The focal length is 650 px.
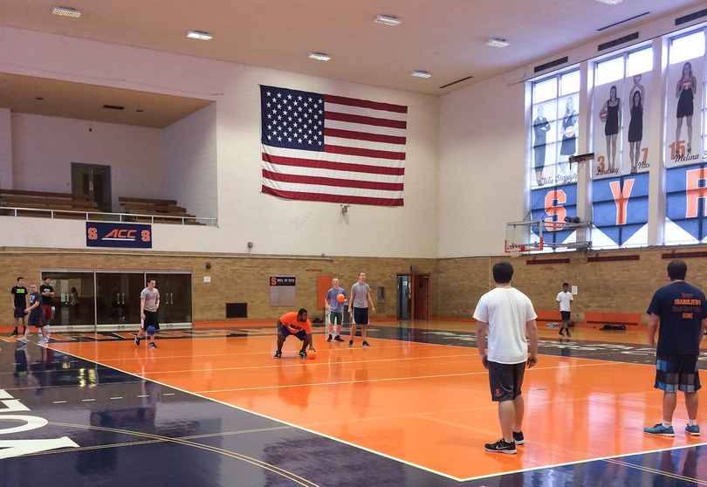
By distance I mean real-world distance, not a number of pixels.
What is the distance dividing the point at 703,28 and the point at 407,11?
11521 mm

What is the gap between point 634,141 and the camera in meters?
27.4

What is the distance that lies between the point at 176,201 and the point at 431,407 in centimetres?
2691

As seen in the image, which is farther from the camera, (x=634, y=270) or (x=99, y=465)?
(x=634, y=270)

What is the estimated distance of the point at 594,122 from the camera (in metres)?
29.2

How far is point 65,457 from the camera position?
6336 millimetres

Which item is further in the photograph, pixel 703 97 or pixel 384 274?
pixel 384 274

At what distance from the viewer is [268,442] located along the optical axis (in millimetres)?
7145

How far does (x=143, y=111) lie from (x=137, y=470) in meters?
28.8

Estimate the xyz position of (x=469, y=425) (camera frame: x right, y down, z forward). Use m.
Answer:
(1.44, 2.27, 8.09)

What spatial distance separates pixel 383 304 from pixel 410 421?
27.3 metres

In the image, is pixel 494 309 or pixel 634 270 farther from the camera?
pixel 634 270

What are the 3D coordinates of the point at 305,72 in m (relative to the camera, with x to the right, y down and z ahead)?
(-2.47, -8.70, 33.06)

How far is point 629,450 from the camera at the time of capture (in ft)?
22.4

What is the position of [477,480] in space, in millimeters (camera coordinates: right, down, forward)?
(1085, 2082, 5699)

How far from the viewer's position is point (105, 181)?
33750 millimetres

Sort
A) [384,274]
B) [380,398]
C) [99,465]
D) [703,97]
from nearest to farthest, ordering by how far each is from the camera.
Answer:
[99,465] < [380,398] < [703,97] < [384,274]

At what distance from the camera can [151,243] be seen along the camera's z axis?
29344 millimetres

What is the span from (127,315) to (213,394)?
2051 cm

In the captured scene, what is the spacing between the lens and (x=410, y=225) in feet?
120

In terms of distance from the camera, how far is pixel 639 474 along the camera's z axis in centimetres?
590

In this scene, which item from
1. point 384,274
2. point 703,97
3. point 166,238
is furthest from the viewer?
point 384,274

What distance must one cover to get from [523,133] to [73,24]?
20.9 metres
